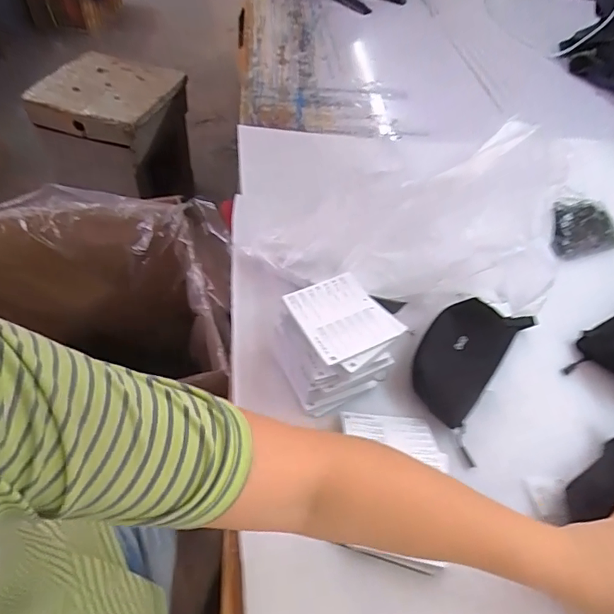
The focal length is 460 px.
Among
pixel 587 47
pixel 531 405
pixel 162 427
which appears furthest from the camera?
pixel 587 47

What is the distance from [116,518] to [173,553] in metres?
0.302

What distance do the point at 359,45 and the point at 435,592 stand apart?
70.31 inches

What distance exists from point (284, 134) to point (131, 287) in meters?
0.467

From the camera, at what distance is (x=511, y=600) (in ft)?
1.385

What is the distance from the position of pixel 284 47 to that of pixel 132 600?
1268 mm

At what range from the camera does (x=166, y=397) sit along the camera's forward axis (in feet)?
0.790

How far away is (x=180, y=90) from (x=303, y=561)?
165.2 cm

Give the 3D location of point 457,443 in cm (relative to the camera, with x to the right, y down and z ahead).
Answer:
(16.9, 15.3, 52.3)

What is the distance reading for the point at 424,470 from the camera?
0.314m

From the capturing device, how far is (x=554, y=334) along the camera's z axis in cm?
63.9

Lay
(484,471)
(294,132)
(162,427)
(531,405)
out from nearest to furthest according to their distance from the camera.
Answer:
(162,427), (484,471), (531,405), (294,132)

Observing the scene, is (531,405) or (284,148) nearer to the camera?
(531,405)

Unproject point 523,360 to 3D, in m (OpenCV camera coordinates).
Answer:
(0.281, 0.069, 0.603)

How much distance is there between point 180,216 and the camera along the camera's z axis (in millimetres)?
990

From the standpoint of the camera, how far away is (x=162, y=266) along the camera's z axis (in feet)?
3.310

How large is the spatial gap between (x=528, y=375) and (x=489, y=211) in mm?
214

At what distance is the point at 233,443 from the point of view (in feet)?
0.805

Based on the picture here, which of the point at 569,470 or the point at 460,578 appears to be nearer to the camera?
the point at 460,578

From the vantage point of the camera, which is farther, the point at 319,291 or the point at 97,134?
the point at 97,134

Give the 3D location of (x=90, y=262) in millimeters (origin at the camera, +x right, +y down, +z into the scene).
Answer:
(-457, -95, 981)

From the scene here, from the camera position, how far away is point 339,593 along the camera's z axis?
410mm

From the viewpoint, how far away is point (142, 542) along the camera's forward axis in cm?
46.5
